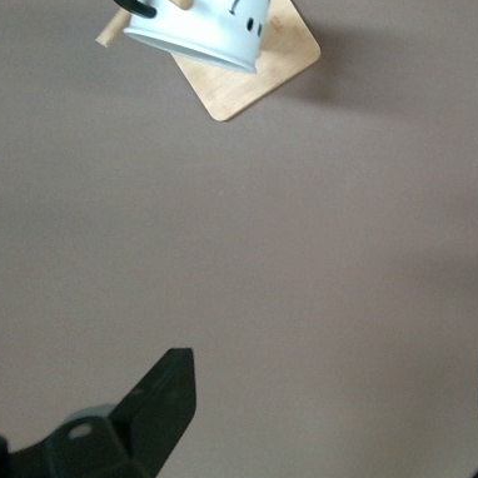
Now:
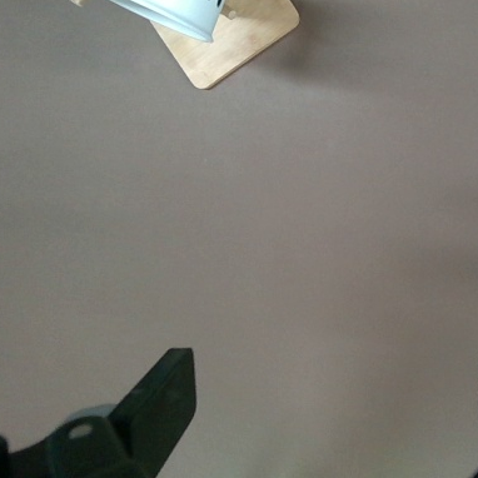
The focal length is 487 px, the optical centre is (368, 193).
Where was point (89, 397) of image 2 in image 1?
hidden
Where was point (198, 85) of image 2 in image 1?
[216, 117]
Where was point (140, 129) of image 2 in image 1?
[156, 159]
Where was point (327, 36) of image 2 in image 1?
[347, 70]
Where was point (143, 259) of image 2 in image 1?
[154, 291]
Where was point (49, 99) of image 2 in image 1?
[66, 128]
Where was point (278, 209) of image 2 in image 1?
[294, 243]
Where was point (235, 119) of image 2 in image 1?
[253, 151]
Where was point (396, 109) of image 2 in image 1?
[416, 144]
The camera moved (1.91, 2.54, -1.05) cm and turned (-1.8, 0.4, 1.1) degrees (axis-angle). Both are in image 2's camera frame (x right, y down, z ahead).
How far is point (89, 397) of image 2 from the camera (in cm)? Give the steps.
In image 1: hidden, so can't triangulate
Estimated depth ~ 68.5 cm
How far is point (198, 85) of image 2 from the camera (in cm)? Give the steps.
In image 1: (216, 117)
Lens distortion: small
Without the rotation = (216, 117) rotated by (1.8, -0.4, -1.1) degrees = (210, 104)
Shift in y = 104 - 85 = 19 px
Pixels from centre = 104 - 193 = -89 px
Depth = (focal length * move down - pixels from centre * move ahead) / shift = (487 * 2.54 - (-89) * (-1.05)) / 19 = (1236.98 - 93.45) / 19 = 1143.53 / 19 = 60.2 cm
